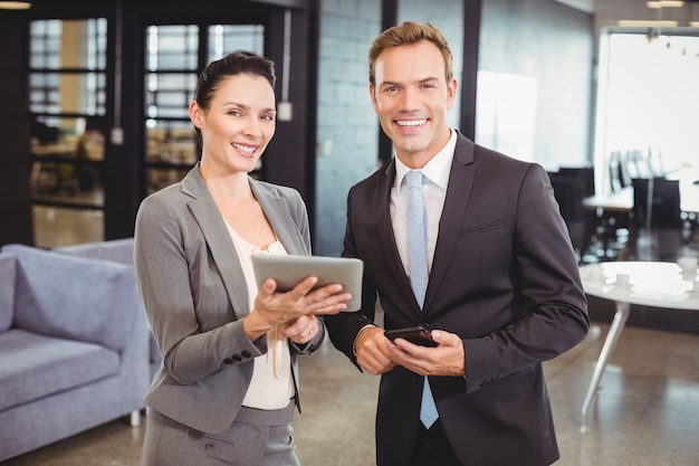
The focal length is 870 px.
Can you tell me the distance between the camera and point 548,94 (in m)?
6.45

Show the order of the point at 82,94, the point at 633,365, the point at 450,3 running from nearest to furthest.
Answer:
the point at 633,365 < the point at 450,3 < the point at 82,94

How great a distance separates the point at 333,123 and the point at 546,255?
5.17 meters

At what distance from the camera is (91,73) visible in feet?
26.4

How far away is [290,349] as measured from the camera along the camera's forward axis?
192 cm

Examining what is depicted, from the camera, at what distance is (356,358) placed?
184cm

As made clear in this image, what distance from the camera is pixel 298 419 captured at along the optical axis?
439 centimetres

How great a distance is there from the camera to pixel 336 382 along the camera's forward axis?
498cm

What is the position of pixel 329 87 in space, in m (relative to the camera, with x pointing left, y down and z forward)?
(0.15, -1.11, 6.70)

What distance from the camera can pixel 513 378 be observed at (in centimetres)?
180

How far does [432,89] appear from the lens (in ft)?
5.90

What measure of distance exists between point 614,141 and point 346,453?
335 cm

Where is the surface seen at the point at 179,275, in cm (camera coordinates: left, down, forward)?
(34, 8, 173)

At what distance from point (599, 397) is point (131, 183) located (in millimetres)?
4686

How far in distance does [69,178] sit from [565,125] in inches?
186

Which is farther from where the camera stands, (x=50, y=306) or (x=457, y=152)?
(x=50, y=306)

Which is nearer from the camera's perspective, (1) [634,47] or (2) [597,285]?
(2) [597,285]

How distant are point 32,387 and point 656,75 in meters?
4.45

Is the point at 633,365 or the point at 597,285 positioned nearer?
the point at 597,285

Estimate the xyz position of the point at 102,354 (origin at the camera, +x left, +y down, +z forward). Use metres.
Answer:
(1.13, 0.56, 3.99)

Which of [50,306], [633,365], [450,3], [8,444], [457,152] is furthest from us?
[450,3]

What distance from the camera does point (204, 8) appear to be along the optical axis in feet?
24.3

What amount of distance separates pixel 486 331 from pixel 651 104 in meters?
4.73
